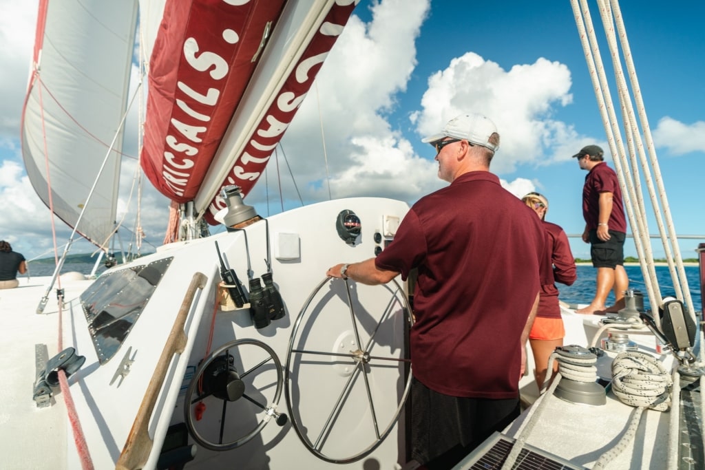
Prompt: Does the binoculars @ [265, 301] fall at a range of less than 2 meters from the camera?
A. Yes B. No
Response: A

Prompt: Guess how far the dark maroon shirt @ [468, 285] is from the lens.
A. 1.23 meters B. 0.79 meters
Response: A

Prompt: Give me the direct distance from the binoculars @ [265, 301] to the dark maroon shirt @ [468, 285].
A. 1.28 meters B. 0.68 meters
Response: B

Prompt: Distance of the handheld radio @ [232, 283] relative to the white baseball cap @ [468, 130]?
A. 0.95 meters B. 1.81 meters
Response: A

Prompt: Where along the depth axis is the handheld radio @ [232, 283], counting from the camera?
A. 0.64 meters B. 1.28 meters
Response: B

